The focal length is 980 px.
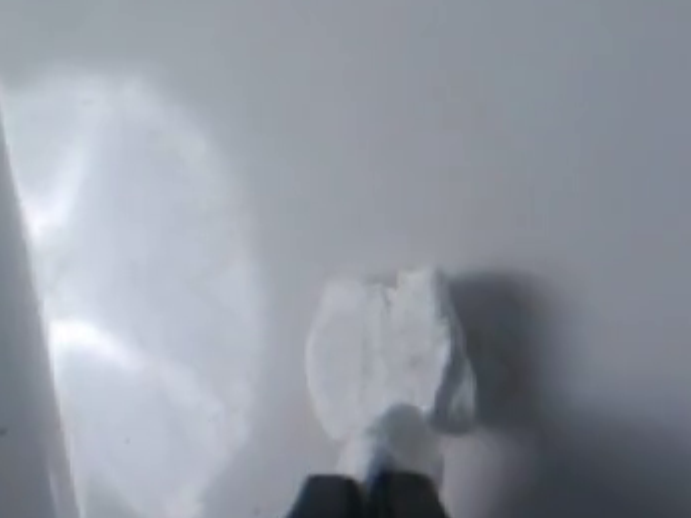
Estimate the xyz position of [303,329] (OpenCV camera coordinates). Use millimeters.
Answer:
(-7, 12, 170)

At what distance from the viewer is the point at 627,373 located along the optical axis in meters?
0.150

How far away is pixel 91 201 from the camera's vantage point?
189mm

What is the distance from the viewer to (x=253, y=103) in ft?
0.585

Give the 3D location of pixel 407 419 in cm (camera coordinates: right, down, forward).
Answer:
(0.9, 2.3, 13.8)

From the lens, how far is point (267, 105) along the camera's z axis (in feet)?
0.581

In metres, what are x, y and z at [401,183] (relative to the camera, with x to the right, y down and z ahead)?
(0.009, -0.013, 0.166)

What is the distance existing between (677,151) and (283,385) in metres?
0.075

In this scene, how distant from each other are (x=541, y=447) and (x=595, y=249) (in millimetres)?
32

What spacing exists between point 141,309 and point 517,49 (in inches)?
3.20

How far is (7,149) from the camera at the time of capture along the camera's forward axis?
0.647 feet

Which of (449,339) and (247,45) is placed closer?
(449,339)

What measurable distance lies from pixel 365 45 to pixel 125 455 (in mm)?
85

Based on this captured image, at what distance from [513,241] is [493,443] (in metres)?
0.033

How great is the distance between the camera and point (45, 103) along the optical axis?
7.68 inches

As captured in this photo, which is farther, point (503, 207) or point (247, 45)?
point (247, 45)

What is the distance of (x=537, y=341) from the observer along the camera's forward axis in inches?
6.10

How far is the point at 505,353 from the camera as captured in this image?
157mm

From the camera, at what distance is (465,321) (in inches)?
6.26

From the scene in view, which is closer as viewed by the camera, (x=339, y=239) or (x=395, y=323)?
(x=395, y=323)

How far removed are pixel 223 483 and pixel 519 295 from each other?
6.1 cm
